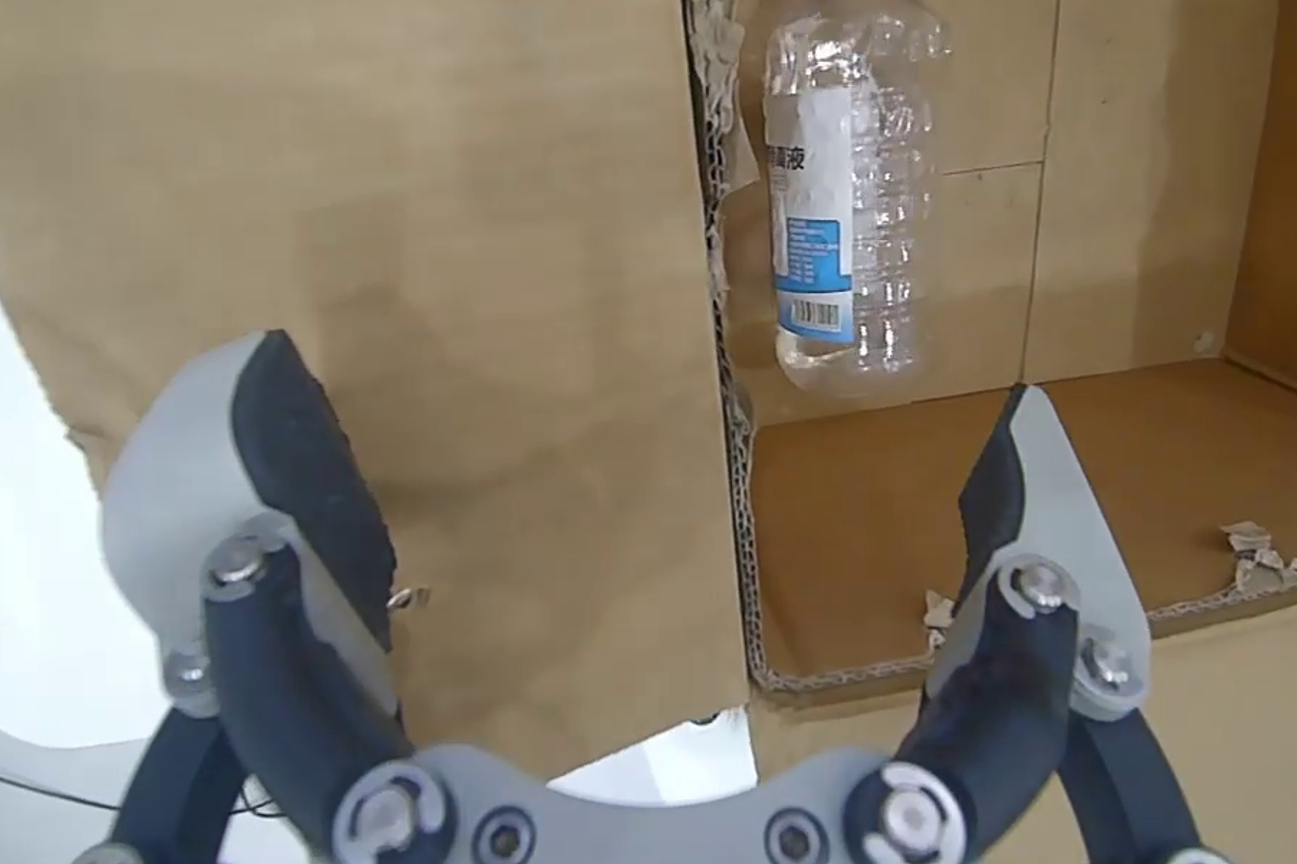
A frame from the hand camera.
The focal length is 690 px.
- What's the end-to-end length of the label? Measure in meters.
= 0.090
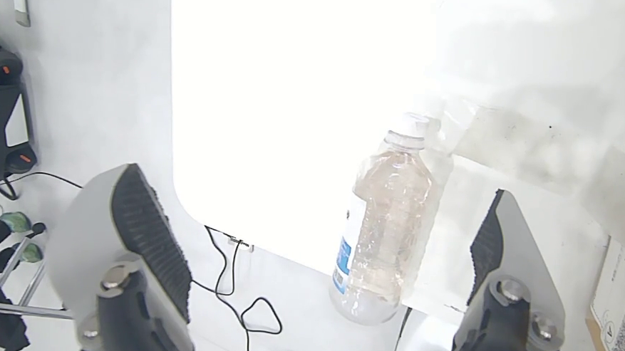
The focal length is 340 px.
- What's the end-to-end length of the bottle located at x=385, y=216? Measure in meters.
= 0.185
